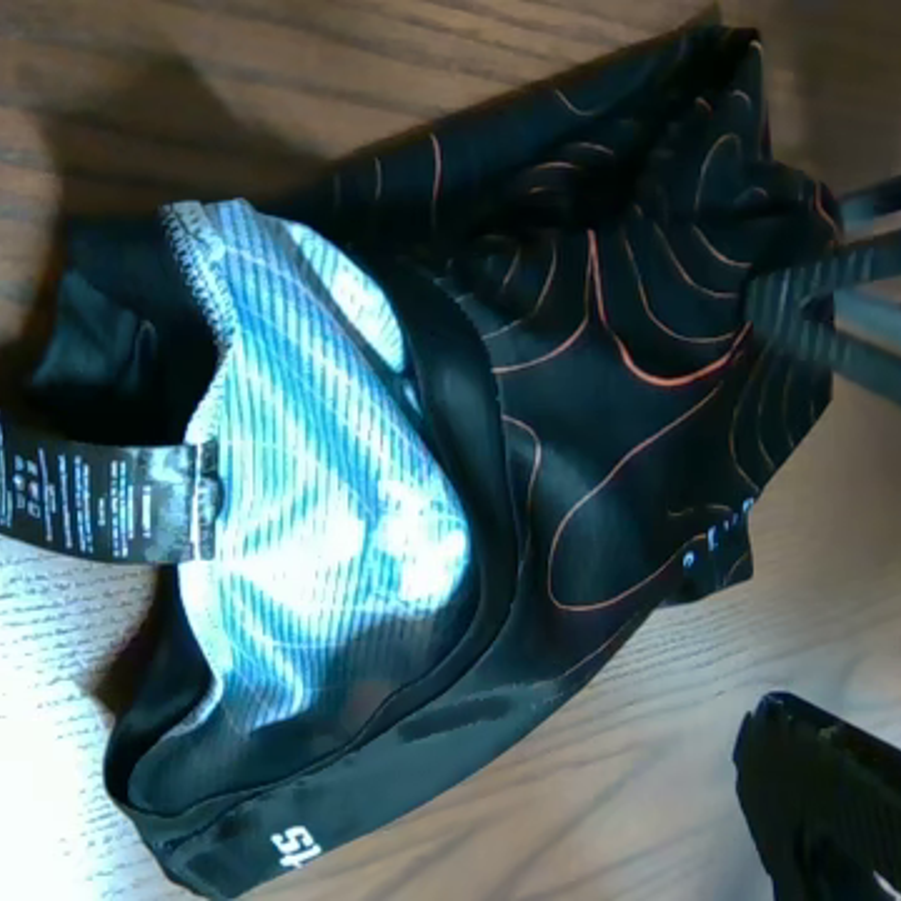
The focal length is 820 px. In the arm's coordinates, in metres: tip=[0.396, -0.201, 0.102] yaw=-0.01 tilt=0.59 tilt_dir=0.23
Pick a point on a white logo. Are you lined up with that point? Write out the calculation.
White logo: pixel (294, 842)
Going straight down, the gripper lands at: (155, 536)
Error right in the picture ≈ 0.032 m
Error up in the picture ≈ -0.095 m
Picture right, in the arm's axes = (cos(yaw), sin(yaw)) = (cos(-0.01), sin(-0.01)) = (1.000, -0.010)
Picture up, in the arm's axes = (-sin(yaw), cos(yaw)) = (0.010, 1.000)
Move = error right × picture right + error up × picture up = 0.032 × (1.000, -0.010) + (-0.095) × (0.010, 1.000) = (0.031, -0.095) m
Goal = tip + move = (0.396, -0.201) + (0.031, -0.095) = (0.427, -0.296) m
Distance to move = √(0.031² + (-0.095)²) = 0.100 m
Lined up (within 0.02 m)? 0.100 ≥ 0.02, so no
